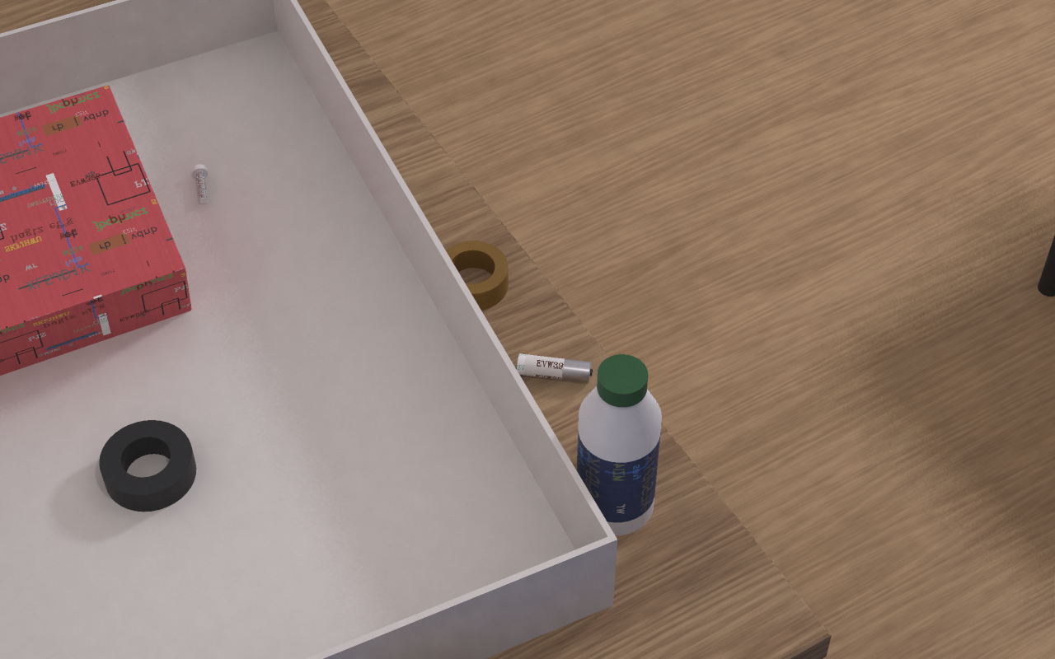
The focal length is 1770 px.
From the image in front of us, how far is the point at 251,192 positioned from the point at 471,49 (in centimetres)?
125.7

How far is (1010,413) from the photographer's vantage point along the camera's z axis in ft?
6.95

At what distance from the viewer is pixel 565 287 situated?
88.49 inches

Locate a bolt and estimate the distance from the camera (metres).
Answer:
[200, 176], 1.322 metres

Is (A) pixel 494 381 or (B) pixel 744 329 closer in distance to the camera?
(A) pixel 494 381

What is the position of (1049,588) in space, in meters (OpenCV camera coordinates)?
(0.580, 0.288, 1.962)

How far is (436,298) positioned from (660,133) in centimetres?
123.7

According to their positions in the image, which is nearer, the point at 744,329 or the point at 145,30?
the point at 145,30

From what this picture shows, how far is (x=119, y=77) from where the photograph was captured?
4.601 ft

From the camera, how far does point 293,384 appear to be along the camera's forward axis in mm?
1206

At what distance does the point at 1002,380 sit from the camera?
2.15 m

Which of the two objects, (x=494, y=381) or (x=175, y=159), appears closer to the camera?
(x=494, y=381)

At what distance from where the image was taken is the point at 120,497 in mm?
1134

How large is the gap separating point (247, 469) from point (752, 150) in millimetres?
1378

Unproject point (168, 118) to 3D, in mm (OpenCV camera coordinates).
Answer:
(-279, -164, 1374)

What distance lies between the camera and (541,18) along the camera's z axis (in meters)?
2.58

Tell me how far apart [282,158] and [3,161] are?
21.6cm

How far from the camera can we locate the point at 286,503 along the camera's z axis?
114.4 cm
